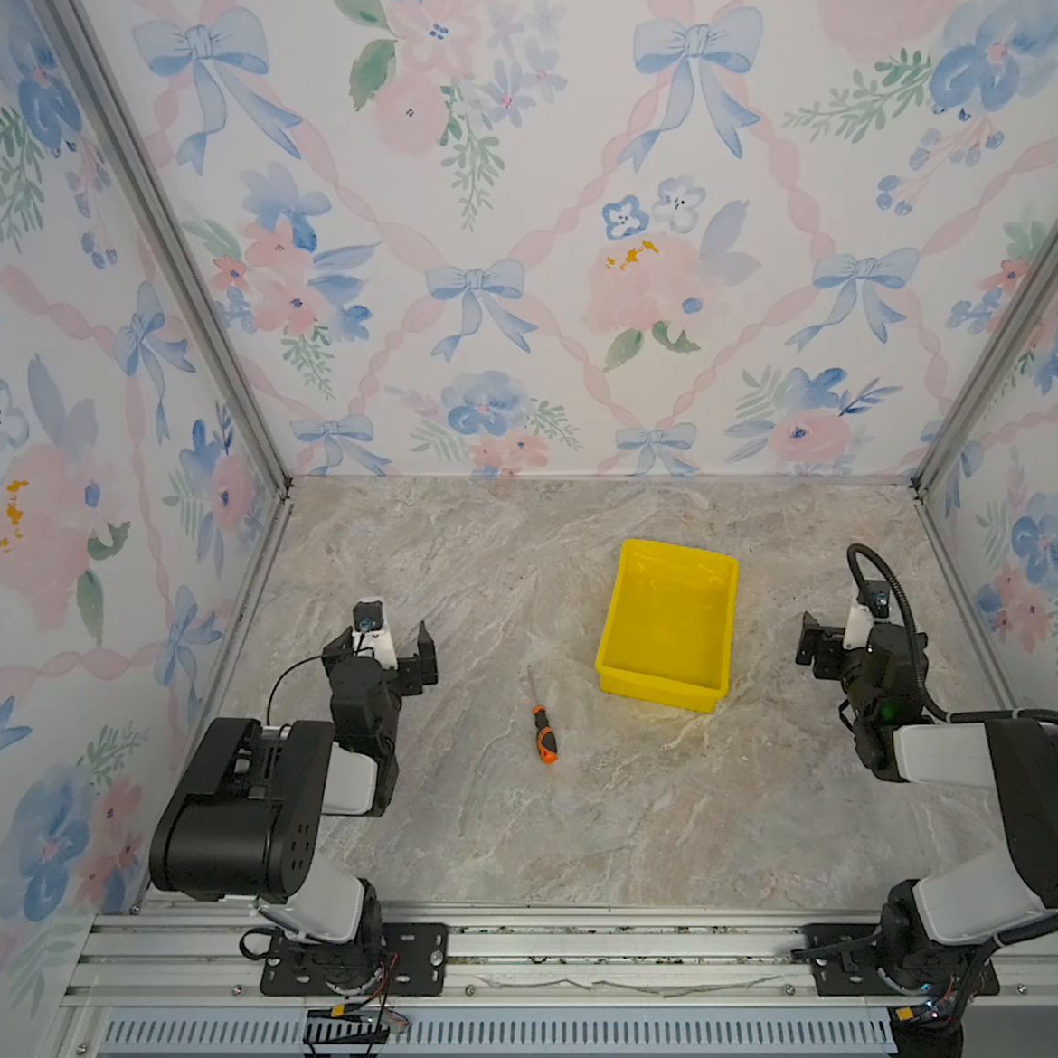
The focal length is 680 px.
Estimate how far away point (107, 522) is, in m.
0.792
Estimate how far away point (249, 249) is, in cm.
93.1
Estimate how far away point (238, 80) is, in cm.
77.8
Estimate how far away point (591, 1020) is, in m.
0.723
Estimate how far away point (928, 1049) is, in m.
0.717
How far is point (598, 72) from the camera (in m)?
0.783
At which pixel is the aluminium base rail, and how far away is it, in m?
(524, 980), 0.748 m
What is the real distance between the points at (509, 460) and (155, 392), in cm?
55.8
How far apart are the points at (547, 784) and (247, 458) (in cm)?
76.1
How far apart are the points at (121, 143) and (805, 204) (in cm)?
84.3
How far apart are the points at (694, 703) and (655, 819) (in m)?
0.165
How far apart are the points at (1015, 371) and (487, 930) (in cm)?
107.8
